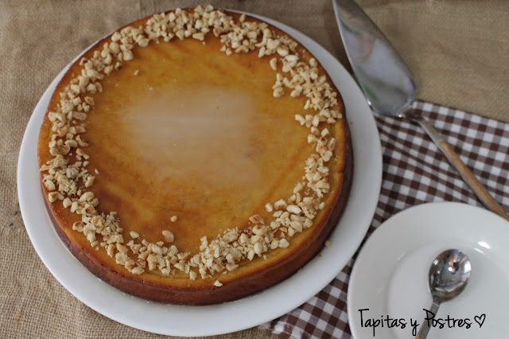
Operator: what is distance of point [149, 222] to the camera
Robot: Roughly 63.8 cm from the viewpoint.
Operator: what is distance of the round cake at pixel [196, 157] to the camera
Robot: Roughly 66.8 cm from the viewpoint.
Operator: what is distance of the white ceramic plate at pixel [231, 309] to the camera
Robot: Roughly 63.7 cm from the viewpoint.
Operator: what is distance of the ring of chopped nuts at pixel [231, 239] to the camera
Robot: Roughly 62.5 cm from the viewpoint.
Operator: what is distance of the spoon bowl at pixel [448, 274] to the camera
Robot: Roughly 65.2 cm from the viewpoint.
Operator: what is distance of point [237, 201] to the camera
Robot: Roughly 64.6 cm from the viewpoint.
